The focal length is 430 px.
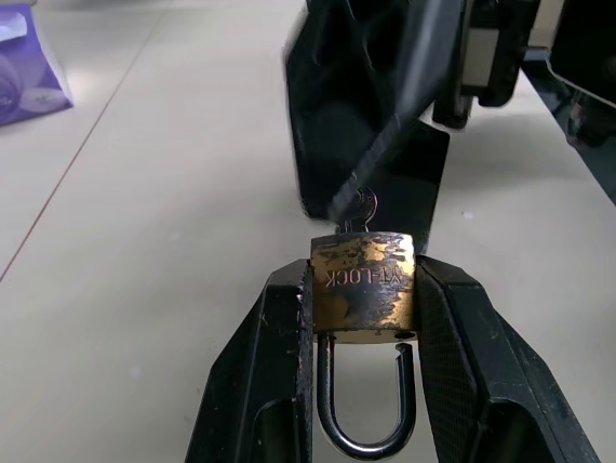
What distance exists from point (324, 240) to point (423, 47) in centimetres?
4.3

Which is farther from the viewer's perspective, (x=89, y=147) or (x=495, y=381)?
(x=89, y=147)

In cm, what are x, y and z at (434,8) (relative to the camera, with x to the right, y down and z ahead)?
(2.3, -4.0, 7.7)

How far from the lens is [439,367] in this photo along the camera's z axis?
74 millimetres

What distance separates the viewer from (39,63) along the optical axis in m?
0.358

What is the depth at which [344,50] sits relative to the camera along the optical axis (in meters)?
0.082

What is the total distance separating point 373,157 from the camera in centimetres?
8.8

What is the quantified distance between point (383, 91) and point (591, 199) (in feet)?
0.827

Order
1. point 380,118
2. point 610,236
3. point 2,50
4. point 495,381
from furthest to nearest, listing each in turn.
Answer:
point 2,50 → point 610,236 → point 380,118 → point 495,381

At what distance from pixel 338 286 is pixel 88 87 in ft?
1.395

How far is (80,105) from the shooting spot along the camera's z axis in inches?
15.59

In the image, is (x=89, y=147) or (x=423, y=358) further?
(x=89, y=147)

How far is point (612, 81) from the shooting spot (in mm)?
111

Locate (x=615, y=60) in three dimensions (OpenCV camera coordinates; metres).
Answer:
(0.080, -0.045, 0.109)

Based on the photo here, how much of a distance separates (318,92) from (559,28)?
0.261ft

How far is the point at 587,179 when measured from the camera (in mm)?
281

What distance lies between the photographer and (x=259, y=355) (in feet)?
0.211

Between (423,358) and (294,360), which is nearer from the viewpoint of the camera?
(294,360)

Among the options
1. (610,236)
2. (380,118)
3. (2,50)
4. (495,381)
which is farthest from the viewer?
(2,50)

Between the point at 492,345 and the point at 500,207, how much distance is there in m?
0.222

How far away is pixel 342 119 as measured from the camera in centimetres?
8.3

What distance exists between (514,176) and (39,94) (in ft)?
1.269

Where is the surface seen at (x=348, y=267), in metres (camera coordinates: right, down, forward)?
(0.009, 0.008, 0.091)
